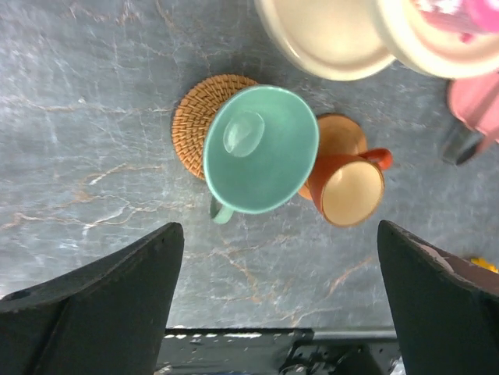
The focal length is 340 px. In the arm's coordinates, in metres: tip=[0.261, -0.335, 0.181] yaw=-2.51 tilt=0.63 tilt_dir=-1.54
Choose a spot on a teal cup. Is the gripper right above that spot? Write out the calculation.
Teal cup: at (262, 136)
Going straight down, the gripper lands at: (218, 159)
Gap right in the image ~ 0.047 m
Gap up in the image ~ 0.005 m
Image right, in the arm's axes = (cos(yaw), sin(yaw)) = (cos(-2.51), sin(-2.51)) = (-0.807, -0.590)
Image up, in the arm's axes = (-sin(yaw), cos(yaw)) = (0.590, -0.807)
Move = gap right * image right + gap up * image up = 0.047 * (-0.807, -0.590) + 0.005 * (0.590, -0.807) = (-0.035, -0.032) m
Goal = tip + move = (0.261, -0.335) + (-0.035, -0.032) = (0.226, -0.367) m
Distance to move = sqrt((-0.035)**2 + (-0.032)**2) = 0.047 m
Lined up (within 0.02 m)? 0.047 >= 0.02, so no
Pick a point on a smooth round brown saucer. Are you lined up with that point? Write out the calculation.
Smooth round brown saucer: at (342, 140)
Going straight down, the gripper lands at: (218, 159)
Gap right in the image ~ 0.133 m
Gap up in the image ~ -0.007 m, ignoring height (the point only appears above the landing spot because of the viewpoint)
Image right, in the arm's axes = (cos(yaw), sin(yaw)) = (cos(-2.51), sin(-2.51)) = (-0.807, -0.590)
Image up, in the arm's axes = (-sin(yaw), cos(yaw)) = (0.590, -0.807)
Move = gap right * image right + gap up * image up = 0.133 * (-0.807, -0.590) + (-0.007) * (0.590, -0.807) = (-0.111, -0.073) m
Goal = tip + move = (0.261, -0.335) + (-0.111, -0.073) = (0.150, -0.408) m
Distance to move = sqrt((-0.111)**2 + (-0.073)**2) = 0.133 m
Lined up (within 0.02 m)? 0.133 >= 0.02, so no
